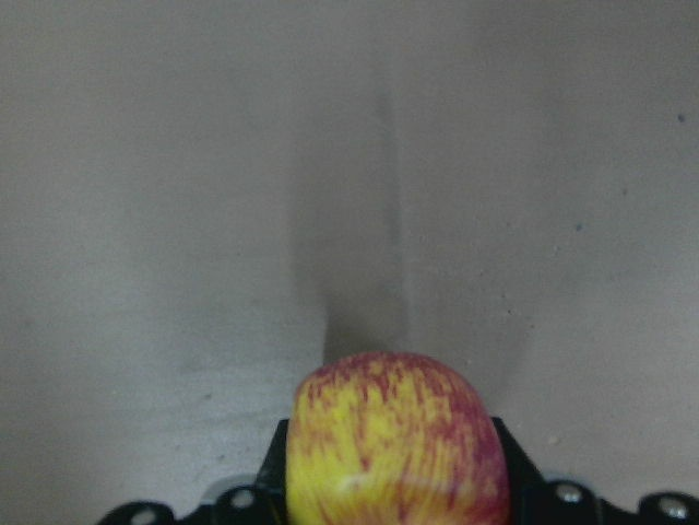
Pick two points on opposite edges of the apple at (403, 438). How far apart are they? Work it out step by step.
True size ≈ 5.3 cm
Opposite edges: (287, 438), (497, 438)
Size in the image = 497 − 287 = 210 px
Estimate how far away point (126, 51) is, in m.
0.160
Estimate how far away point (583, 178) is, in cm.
16.6
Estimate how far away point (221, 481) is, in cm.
18.4
